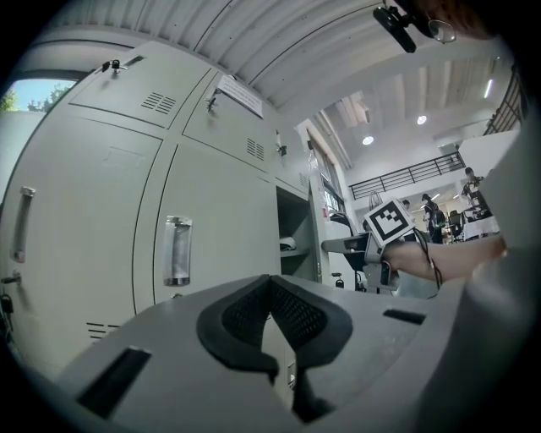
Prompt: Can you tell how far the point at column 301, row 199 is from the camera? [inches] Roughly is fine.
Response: 21 inches

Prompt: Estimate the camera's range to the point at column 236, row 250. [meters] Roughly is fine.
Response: 0.25 meters

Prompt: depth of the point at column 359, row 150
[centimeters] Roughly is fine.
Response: 467 centimeters

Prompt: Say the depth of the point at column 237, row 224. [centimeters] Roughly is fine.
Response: 27 centimeters

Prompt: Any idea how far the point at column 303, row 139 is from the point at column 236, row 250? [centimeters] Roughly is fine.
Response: 264 centimeters

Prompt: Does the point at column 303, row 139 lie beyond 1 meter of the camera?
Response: yes

